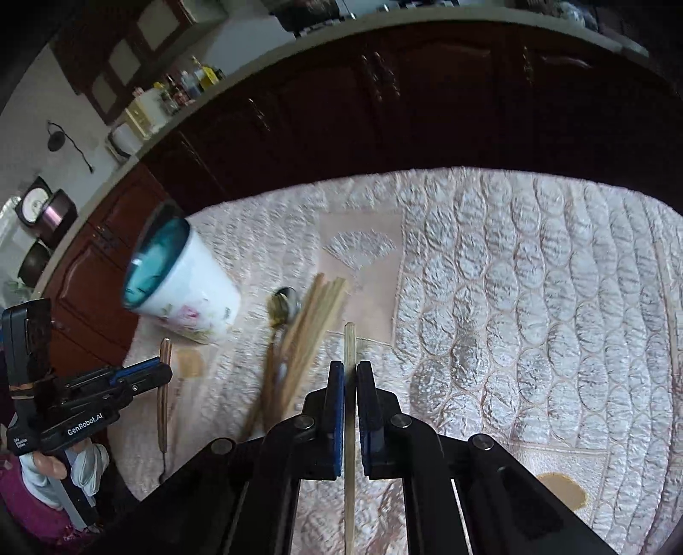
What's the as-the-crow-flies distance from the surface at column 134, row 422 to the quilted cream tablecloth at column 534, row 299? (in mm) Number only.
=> 512
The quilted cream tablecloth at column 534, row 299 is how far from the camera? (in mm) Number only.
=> 180
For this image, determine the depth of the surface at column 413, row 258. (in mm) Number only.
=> 239
